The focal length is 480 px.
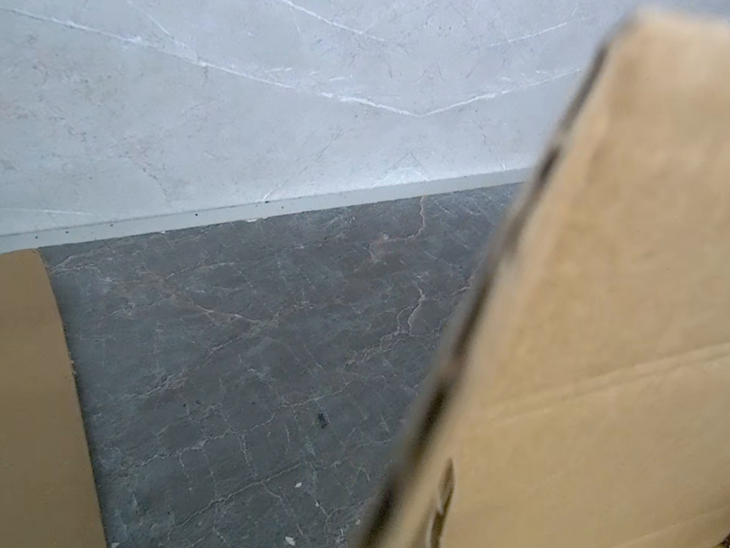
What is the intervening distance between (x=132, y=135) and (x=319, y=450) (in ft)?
0.772

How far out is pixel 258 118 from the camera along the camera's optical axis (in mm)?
377

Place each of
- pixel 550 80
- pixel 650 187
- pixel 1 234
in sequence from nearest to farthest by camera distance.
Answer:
1. pixel 650 187
2. pixel 1 234
3. pixel 550 80

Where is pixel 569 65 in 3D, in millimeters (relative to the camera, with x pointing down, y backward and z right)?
(-200, -488, 212)

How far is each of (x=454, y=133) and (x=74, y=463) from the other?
1.297 feet

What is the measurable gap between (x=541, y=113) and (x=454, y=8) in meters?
0.182

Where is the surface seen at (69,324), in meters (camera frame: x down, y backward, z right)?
(0.029, -0.299, -0.173)

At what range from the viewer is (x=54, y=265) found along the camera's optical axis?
1.063ft

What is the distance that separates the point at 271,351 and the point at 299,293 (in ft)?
0.166

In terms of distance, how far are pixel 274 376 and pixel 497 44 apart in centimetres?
33.2

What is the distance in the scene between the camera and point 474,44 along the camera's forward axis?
16.50 inches

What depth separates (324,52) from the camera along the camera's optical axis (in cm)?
36.4

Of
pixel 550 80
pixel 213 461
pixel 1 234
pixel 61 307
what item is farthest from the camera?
pixel 550 80

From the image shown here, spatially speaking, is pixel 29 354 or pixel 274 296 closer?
pixel 29 354

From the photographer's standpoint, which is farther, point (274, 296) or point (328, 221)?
point (328, 221)

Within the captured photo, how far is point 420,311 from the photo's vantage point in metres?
0.363

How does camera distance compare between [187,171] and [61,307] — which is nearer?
[61,307]

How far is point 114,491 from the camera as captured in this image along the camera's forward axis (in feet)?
0.799

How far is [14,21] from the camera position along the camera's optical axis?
0.912 ft

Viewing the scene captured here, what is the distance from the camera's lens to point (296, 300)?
34.5 centimetres

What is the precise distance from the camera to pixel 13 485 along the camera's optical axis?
235mm

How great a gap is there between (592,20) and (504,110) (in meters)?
0.112

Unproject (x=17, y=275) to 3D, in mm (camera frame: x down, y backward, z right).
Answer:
(1, -296, -200)
